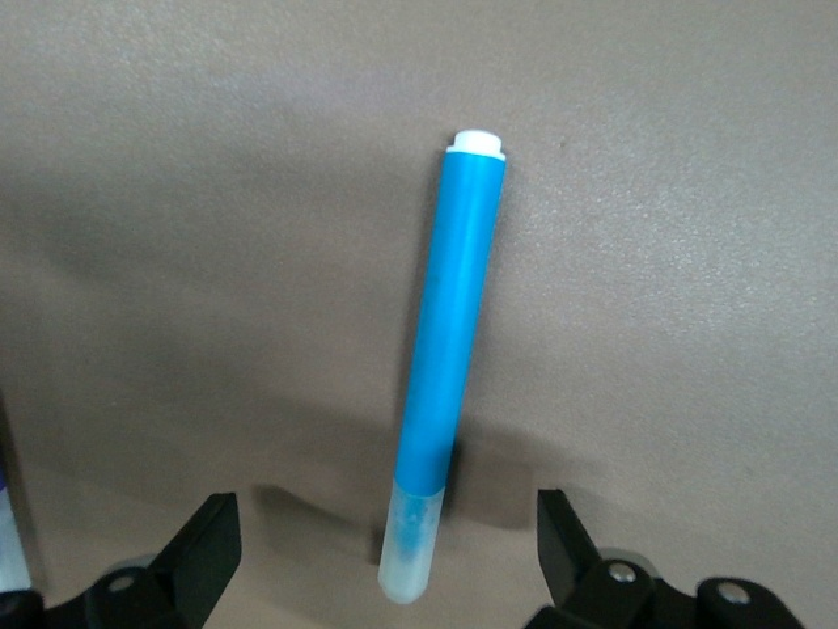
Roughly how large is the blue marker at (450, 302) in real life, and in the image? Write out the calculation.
Real size ≈ 13.3 cm
Opposite edges: (401, 603), (479, 131)
Size in the image = √((479 − 401)² + (603 − 131)²) = 478 px
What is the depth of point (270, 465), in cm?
15.2
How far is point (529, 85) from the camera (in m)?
0.129
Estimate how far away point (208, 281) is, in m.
0.141
